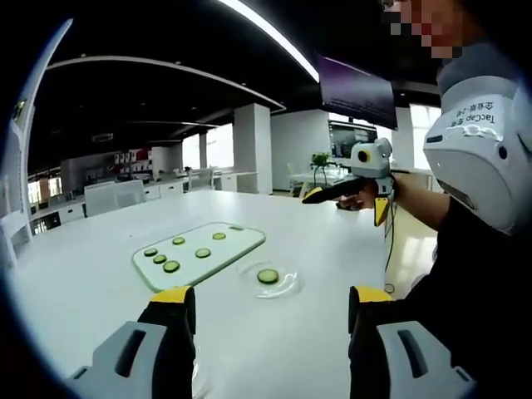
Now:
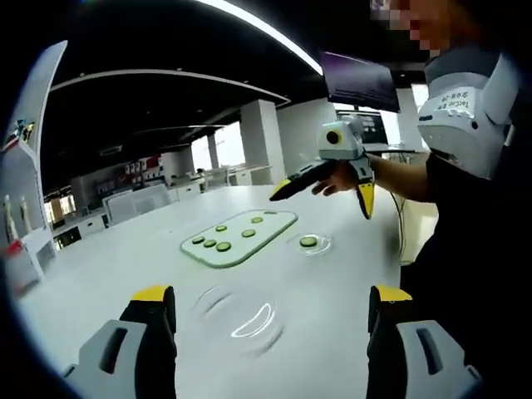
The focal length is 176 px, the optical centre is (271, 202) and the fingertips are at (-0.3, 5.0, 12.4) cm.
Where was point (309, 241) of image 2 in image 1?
[269, 276]
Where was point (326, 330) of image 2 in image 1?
out of view
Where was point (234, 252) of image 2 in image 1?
[181, 276]
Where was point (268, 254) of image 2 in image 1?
[216, 286]
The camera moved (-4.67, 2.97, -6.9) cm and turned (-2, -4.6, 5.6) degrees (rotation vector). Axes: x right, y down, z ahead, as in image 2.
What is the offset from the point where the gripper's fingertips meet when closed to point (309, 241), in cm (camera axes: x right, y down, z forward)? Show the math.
In image 1: (269, 276)
Lens distortion: too large to triangulate
Estimated depth ≈ 33.0 cm
Right of the camera ≈ 7.4 cm
Down from the camera ≈ 7.5 cm
Offset = (right, down, depth) − fingertips = (7.4, 7.5, 33.0) − (-0.3, 5.0, 12.4) = (7.7, 2.5, 20.6) cm
Between the fingers? no
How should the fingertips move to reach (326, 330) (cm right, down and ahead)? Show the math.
In image 1: out of view, so can't triangulate
Estimated depth ≈ 14.2 cm
Right of the camera ≈ 5.7 cm
Down from the camera ≈ 13.4 cm
Offset = (right, down, depth) − fingertips = (5.7, 13.4, 14.2) − (-0.3, 5.0, 12.4) = (6.0, 8.4, 1.8) cm
Between the fingers? no
